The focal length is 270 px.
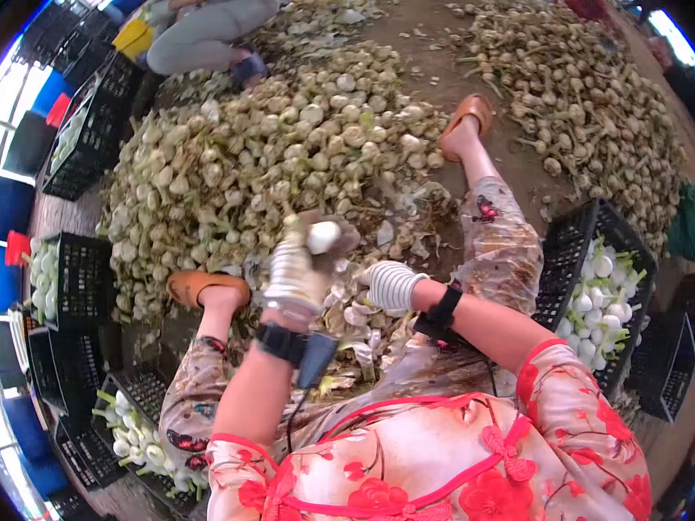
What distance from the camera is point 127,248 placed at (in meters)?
0.56

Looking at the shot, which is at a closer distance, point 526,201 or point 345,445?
point 345,445

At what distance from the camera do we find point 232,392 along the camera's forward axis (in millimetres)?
268

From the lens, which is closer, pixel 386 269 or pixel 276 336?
pixel 276 336

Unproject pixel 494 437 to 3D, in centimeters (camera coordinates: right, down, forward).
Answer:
(12.0, 14.2, 15.7)

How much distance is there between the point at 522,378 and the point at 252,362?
314 millimetres

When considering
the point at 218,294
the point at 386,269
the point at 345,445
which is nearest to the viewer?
the point at 345,445

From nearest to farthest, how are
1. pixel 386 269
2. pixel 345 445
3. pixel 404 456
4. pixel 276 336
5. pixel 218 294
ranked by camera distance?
pixel 404 456 → pixel 345 445 → pixel 276 336 → pixel 386 269 → pixel 218 294

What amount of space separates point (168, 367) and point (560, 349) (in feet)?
3.23

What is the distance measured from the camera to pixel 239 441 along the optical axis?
238 mm

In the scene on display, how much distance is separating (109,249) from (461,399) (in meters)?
0.99

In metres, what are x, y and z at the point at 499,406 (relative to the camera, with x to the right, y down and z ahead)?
(0.143, 0.135, 0.193)

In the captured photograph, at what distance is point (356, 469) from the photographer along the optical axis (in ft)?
0.60

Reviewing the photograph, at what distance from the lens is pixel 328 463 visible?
0.19 m

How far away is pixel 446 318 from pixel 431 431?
0.585ft

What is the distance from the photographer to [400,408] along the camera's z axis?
291mm

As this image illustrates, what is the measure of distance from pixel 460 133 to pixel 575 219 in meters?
0.37

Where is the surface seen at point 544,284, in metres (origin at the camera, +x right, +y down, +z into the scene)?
(0.477, 0.051, 0.519)

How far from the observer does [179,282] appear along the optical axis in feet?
1.98

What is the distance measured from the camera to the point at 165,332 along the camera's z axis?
0.68 meters

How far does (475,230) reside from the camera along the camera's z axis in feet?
1.52

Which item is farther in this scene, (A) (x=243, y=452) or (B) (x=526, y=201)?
(B) (x=526, y=201)

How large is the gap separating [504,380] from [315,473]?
1.057ft
